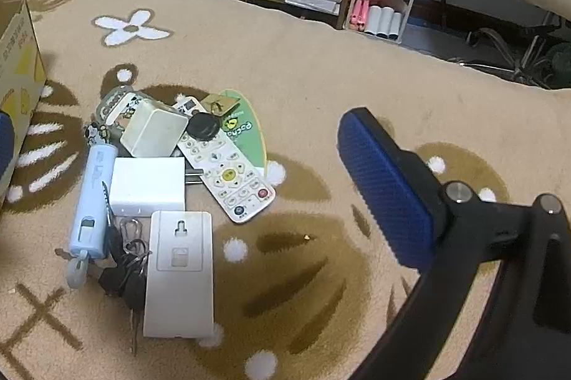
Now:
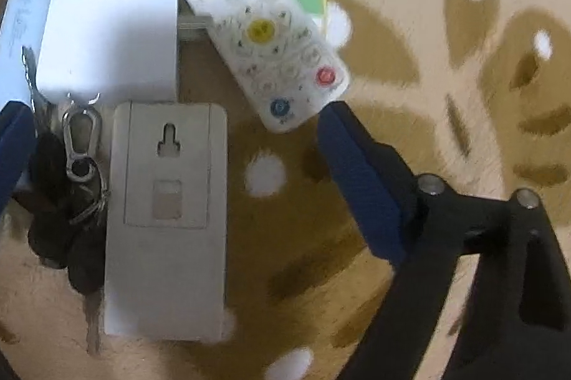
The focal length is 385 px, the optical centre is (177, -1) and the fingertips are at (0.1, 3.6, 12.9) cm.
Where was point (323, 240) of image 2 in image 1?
[272, 284]
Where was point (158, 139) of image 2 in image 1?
[175, 228]
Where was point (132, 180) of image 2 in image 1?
[161, 248]
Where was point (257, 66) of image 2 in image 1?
[226, 192]
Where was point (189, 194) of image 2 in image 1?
[191, 254]
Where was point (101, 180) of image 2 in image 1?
[143, 251]
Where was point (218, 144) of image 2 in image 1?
[207, 230]
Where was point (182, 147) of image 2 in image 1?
[188, 231]
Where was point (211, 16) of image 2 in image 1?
[202, 169]
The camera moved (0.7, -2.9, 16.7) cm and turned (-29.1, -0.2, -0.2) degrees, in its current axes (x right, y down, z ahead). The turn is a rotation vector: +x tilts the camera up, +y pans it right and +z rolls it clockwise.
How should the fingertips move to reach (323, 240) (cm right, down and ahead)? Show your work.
In image 1: (272, 284)
Lens distortion: too large to triangulate
Estimated depth ~ 14.2 cm
Right of the camera ~ 6.7 cm
Down from the camera ~ 11.1 cm
From the fingertips = (right, down, depth) - fingertips = (6.7, 11.1, 14.2) - (0.1, 3.6, 12.9) = (6.6, 7.5, 1.3) cm
Between the fingers? no
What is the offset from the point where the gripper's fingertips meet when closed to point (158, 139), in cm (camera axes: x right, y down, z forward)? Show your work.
In image 1: (175, 228)
Lens distortion: too large to triangulate
Estimated depth ~ 15.5 cm
Right of the camera ~ -0.8 cm
Down from the camera ~ 5.9 cm
From the fingertips = (right, down, depth) - fingertips = (-0.8, 5.9, 15.5) - (0.1, 3.6, 12.9) = (-0.9, 2.3, 2.6) cm
Between the fingers? no
